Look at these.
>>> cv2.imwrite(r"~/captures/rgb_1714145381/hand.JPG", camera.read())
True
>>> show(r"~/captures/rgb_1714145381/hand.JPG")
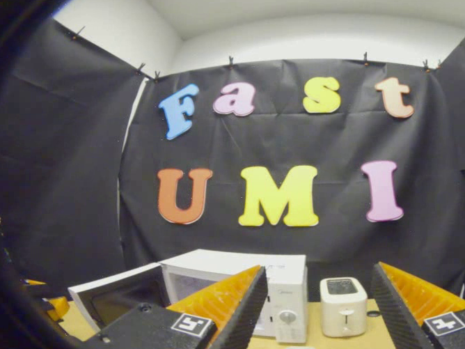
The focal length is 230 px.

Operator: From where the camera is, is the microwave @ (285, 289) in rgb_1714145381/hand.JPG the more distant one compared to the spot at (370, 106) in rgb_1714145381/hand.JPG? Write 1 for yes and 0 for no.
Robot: 0
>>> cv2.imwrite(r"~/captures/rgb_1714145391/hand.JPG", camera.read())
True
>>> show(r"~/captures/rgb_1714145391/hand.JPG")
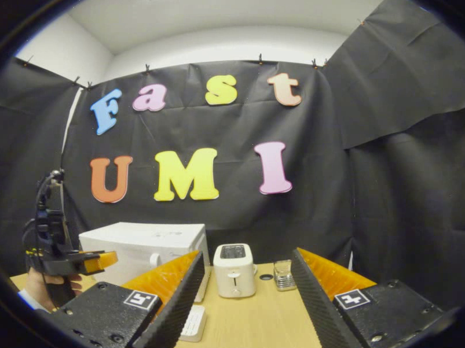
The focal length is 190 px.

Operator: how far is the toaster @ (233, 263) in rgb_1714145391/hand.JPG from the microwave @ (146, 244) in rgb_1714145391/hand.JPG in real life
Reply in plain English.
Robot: The toaster @ (233, 263) in rgb_1714145391/hand.JPG lies at a distance from the microwave @ (146, 244) in rgb_1714145391/hand.JPG of about 25.7 centimeters.
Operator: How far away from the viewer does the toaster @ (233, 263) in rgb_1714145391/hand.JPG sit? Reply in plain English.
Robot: The distance from the camera to the toaster @ (233, 263) in rgb_1714145391/hand.JPG is 48.6 centimeters.
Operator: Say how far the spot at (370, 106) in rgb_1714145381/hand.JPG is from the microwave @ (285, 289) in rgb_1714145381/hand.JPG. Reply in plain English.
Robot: distance from the spot at (370, 106) in rgb_1714145381/hand.JPG to the microwave @ (285, 289) in rgb_1714145381/hand.JPG is roughly 98.7 centimeters
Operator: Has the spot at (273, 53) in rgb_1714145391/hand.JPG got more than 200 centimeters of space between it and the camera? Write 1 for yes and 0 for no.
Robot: 0
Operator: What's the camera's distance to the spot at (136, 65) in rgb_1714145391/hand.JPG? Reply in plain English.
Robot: From where the picture was taken, the spot at (136, 65) in rgb_1714145391/hand.JPG is about 106.7 centimeters away.
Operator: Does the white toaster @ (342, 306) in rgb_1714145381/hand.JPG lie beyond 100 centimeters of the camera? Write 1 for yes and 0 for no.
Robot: 0
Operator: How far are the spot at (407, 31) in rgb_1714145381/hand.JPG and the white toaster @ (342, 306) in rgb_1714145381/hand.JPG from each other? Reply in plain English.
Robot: distance from the spot at (407, 31) in rgb_1714145381/hand.JPG to the white toaster @ (342, 306) in rgb_1714145381/hand.JPG is roughly 217.1 centimeters
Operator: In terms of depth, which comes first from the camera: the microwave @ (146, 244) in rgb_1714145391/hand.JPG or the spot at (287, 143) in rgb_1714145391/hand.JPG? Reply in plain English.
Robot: In the comparison between the microwave @ (146, 244) in rgb_1714145391/hand.JPG and the spot at (287, 143) in rgb_1714145391/hand.JPG, the closer to the camera is the microwave @ (146, 244) in rgb_1714145391/hand.JPG.
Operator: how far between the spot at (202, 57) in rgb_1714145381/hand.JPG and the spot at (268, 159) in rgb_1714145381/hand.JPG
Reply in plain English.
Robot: distance from the spot at (202, 57) in rgb_1714145381/hand.JPG to the spot at (268, 159) in rgb_1714145381/hand.JPG is roughly 135.5 centimeters
